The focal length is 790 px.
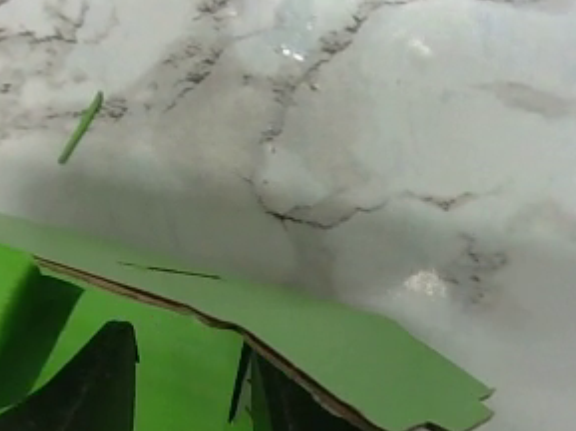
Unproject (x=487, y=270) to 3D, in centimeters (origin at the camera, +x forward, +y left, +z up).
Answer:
(18.7, -4.6, -1.3)

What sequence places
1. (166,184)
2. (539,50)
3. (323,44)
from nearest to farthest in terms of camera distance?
1. (539,50)
2. (323,44)
3. (166,184)

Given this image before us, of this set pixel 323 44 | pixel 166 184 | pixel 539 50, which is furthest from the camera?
pixel 166 184

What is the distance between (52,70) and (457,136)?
0.410ft

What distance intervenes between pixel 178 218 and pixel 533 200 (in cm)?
9.7

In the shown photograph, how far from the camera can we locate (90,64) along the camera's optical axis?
0.750 ft

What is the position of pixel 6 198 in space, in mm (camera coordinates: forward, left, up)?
(256, 94, 6)

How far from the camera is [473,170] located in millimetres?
184

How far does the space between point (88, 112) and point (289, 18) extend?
72 millimetres

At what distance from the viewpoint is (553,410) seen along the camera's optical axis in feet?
0.610

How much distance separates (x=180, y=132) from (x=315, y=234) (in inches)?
1.92

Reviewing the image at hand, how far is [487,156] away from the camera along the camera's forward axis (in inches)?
7.17

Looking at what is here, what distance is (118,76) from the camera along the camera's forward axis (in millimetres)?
225

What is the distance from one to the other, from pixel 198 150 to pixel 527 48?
0.089 m

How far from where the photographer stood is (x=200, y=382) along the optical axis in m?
0.177

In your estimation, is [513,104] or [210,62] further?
[210,62]

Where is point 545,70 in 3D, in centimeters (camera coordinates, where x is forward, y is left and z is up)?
(17.4, -5.5, 3.1)

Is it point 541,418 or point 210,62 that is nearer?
point 541,418

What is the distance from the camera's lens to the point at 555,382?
0.185 metres

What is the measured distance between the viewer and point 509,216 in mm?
183

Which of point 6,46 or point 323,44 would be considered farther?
point 6,46

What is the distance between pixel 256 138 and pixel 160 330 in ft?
0.191

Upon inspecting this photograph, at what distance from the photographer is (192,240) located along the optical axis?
22.3 centimetres
